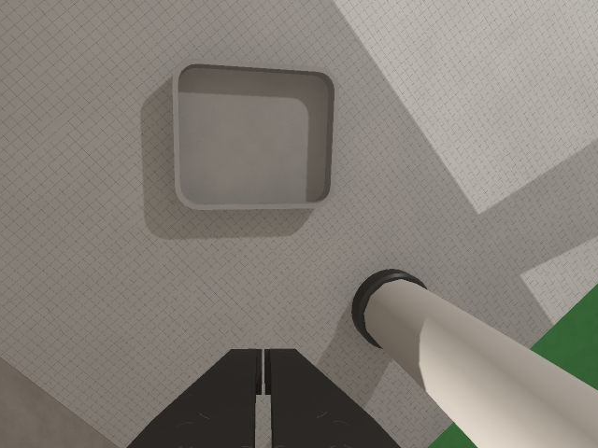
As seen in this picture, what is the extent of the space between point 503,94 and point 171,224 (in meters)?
0.39

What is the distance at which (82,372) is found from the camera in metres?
0.38

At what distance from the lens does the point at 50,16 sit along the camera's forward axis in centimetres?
31.8

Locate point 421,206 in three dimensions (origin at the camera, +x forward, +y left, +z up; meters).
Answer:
(0.451, -0.137, 0.019)

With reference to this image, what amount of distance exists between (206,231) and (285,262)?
9.0cm

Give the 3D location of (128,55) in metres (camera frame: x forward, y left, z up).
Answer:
(0.340, 0.153, 0.151)

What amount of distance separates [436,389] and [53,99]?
1.305ft

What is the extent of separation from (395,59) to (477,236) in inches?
8.90

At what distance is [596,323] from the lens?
1880mm

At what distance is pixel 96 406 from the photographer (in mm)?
385

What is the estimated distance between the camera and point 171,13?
34.4 centimetres

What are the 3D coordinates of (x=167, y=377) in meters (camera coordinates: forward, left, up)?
(0.401, 0.138, -0.161)

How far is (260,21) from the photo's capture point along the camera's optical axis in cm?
36.8

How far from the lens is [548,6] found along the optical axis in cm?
45.2

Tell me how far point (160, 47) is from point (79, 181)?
143mm

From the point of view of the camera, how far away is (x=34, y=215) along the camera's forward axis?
1.114ft

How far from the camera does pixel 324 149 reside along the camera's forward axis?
15.91 inches
